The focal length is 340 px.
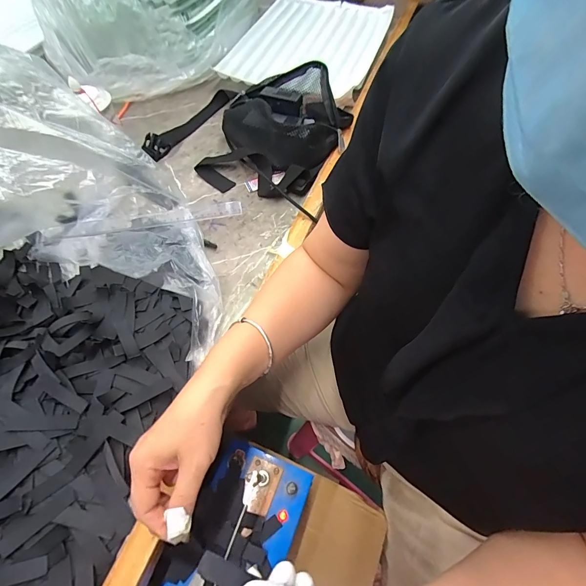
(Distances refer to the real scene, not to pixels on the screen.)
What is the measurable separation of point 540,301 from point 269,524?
0.368m

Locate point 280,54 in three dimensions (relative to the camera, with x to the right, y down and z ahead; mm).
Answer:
(-31, -568, 811)

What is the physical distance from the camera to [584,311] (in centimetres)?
17.7

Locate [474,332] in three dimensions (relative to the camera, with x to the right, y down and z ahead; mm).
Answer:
(116, 25, 216)

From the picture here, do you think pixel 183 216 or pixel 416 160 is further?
pixel 183 216

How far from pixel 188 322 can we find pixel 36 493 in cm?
23.2

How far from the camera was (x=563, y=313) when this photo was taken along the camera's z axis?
18.5cm

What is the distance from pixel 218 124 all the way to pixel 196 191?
0.198 m

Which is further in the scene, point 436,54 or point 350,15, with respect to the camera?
point 350,15

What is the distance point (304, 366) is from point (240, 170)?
1.209 ft

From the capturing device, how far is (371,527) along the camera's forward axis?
503mm

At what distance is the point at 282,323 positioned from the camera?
0.353 metres

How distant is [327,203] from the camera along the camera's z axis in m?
0.339

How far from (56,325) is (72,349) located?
46mm

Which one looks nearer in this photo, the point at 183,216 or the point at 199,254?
the point at 199,254

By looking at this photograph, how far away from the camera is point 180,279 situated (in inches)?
17.88

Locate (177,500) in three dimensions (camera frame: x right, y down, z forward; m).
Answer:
(-0.092, 0.165, 0.271)

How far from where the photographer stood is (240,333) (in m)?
0.343

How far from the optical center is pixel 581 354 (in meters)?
0.175

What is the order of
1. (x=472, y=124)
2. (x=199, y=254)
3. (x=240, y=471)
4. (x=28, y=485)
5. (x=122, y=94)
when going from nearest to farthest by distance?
(x=472, y=124) < (x=28, y=485) < (x=240, y=471) < (x=199, y=254) < (x=122, y=94)

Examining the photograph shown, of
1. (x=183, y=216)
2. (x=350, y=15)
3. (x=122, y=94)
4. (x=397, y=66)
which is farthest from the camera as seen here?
(x=350, y=15)

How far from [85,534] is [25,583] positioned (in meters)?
0.054

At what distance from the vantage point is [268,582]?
0.256 m
